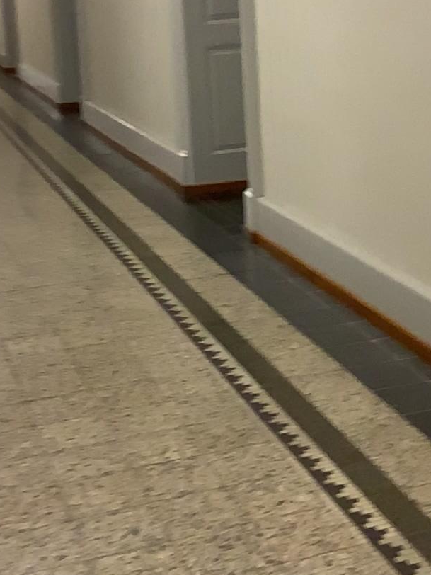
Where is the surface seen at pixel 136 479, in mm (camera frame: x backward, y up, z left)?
(-3055, -498, 205)

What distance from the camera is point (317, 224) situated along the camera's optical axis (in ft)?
14.9

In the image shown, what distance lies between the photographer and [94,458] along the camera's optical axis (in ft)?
10.5

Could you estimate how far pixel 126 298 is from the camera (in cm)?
458

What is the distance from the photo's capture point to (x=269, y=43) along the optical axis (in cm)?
478

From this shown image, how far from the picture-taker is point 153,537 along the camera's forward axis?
2759mm

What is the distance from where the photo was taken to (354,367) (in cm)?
373

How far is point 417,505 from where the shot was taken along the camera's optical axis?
9.28 feet

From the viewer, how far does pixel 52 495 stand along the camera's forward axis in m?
2.99

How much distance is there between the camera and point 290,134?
15.4ft
